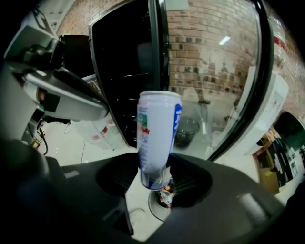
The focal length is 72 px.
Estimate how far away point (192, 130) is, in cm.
51.1
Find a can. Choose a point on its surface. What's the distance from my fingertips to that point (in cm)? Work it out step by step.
Where the fingertips would meet: pixel (148, 154), depth ≈ 10.7 cm
Can: pixel (157, 138), depth ≈ 6.9 cm
Ahead = object depth − fingertip depth = 6.9 − 10.7 = -3.8 cm
Right of the fingertips ≈ 1.1 cm
Down from the fingertips ≈ -3.5 cm
Total distance = √(ahead² + right² + down²) = √((-3.8)² + 1.1² + (-3.5)²) = 5.3 cm
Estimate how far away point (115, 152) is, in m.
0.71
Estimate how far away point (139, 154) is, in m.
0.08
